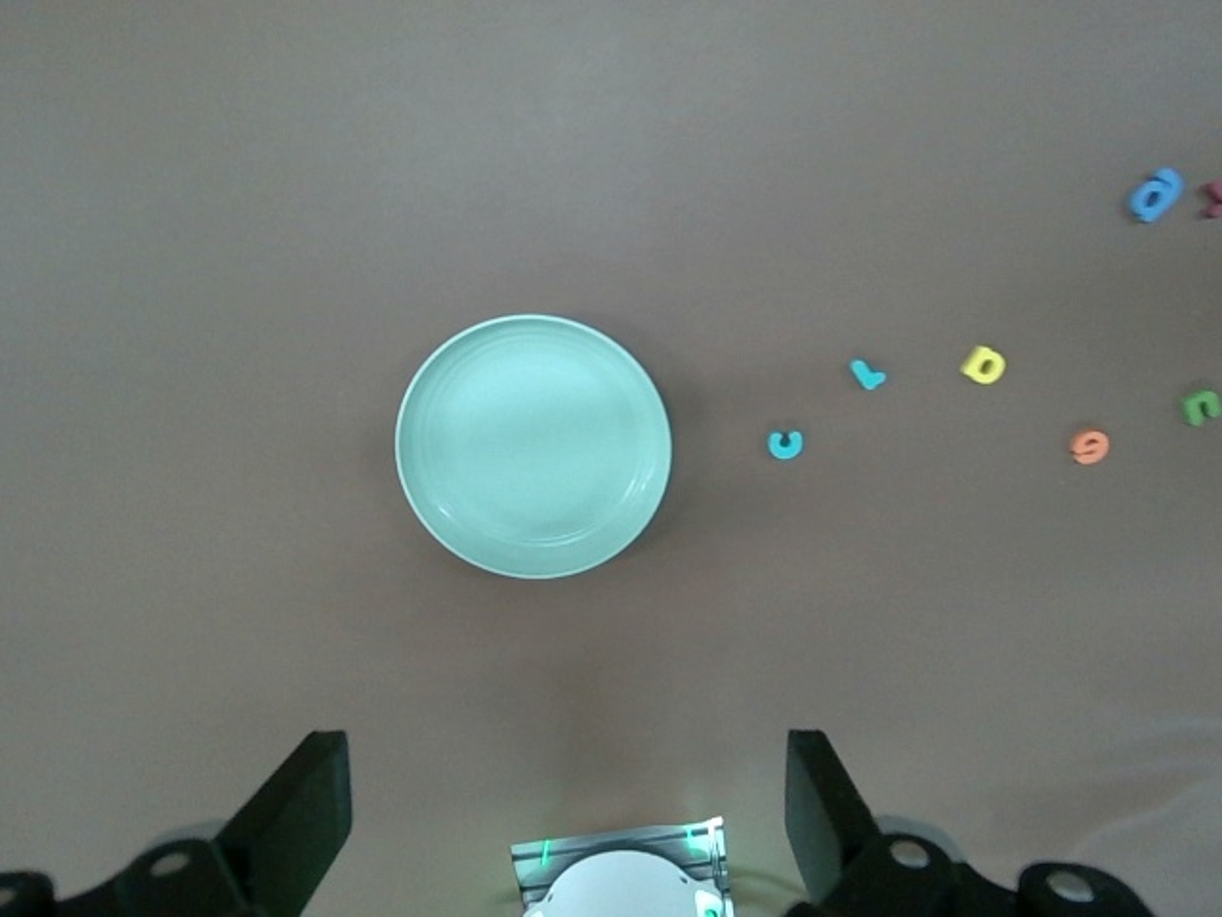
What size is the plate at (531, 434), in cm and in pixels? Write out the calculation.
True size ≈ 19.8 cm
Edges: (396, 447), (671, 447)
Apparent size = 671 − 396 = 275 px
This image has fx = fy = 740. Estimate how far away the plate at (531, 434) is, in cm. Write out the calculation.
Depth = focal length × true size ÷ apparent size = 740 × 19.8 ÷ 275 = 53.3 cm
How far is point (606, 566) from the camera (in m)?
0.590
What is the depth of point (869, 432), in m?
0.565
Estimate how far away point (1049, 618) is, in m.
0.619
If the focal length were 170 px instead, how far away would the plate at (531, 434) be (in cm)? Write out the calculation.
Depth = focal length × true size ÷ apparent size = 170 × 19.8 ÷ 275 = 12.2 cm
